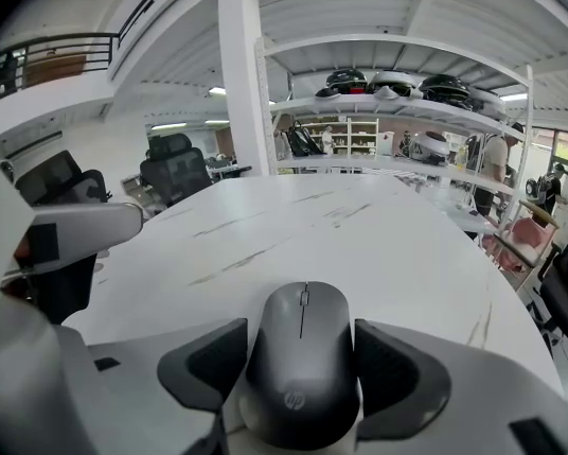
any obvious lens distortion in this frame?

Yes, strong fisheye curvature

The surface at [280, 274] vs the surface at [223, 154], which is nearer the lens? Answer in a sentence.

It looks like the surface at [280, 274] is nearer.

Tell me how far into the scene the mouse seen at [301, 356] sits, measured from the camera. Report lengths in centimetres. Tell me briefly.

6.2 centimetres.

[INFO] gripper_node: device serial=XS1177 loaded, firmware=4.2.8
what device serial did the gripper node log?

The gripper node logged device serial XS1177.

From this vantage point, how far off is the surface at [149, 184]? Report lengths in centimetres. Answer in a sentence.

It's roughly 90.8 centimetres from the lens.

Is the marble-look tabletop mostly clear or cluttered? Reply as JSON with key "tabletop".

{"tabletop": "mostly clear"}

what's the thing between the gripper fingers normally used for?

Moving a computer's cursor and clicking

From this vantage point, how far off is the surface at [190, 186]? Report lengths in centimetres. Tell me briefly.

Estimated at 113.1 centimetres.

